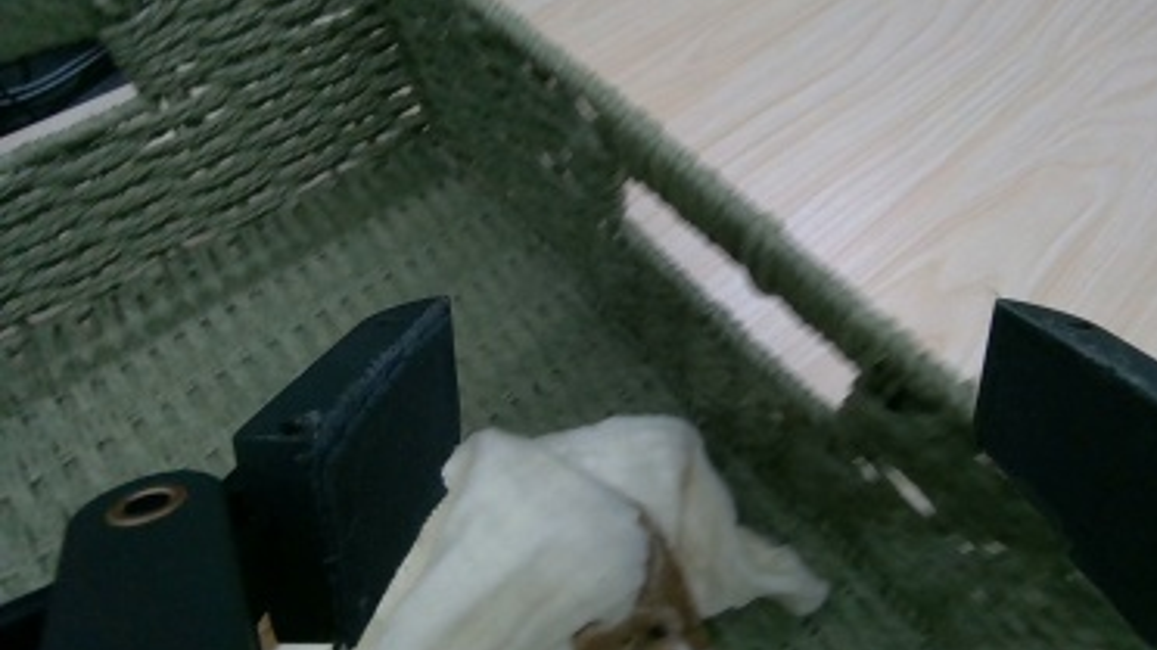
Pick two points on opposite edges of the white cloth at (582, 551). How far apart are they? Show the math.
True span: about 4.9 cm
Opposite edges: (571, 431), (589, 620)
Apparent span = sqrt((589 - 571)^2 + (620 - 431)^2) = 190 px
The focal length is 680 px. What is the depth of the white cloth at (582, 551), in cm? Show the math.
Distance = focal length * true span / apparent span = 680 * 4.9 / 190 = 17.5 cm
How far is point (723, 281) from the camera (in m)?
0.275
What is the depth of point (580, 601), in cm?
16.4
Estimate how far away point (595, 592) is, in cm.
16.6
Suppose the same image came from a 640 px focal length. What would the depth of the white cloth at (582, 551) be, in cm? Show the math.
Distance = focal length * true span / apparent span = 640 * 4.9 / 190 = 16.5 cm
